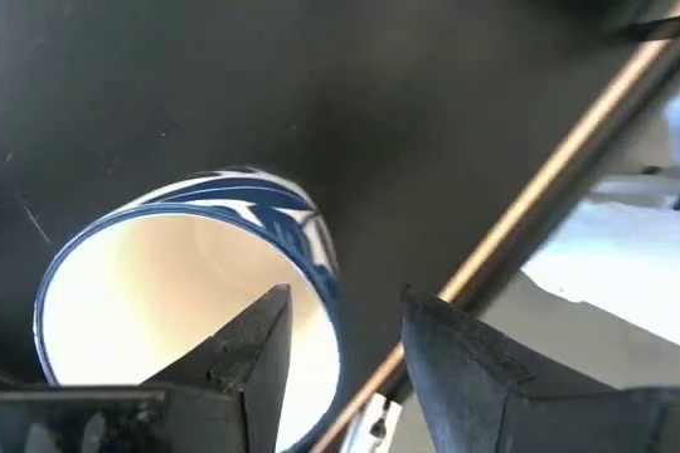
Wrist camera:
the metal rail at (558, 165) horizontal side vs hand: right
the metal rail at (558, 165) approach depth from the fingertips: 0.10 meters
